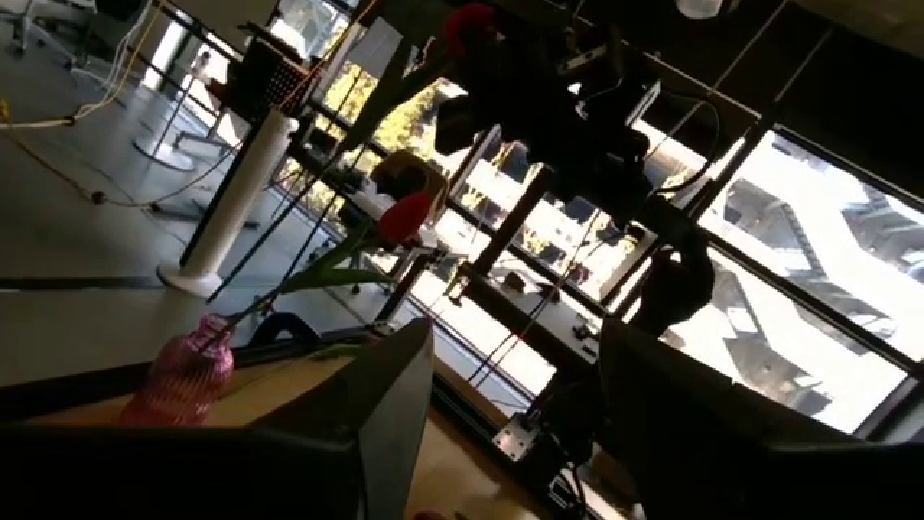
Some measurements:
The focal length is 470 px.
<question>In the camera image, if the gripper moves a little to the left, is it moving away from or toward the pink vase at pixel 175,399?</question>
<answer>Toward.</answer>
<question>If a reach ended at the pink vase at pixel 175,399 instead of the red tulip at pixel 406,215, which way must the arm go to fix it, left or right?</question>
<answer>Right.</answer>
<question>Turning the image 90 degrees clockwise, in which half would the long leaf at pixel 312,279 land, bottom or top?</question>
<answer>Top.</answer>
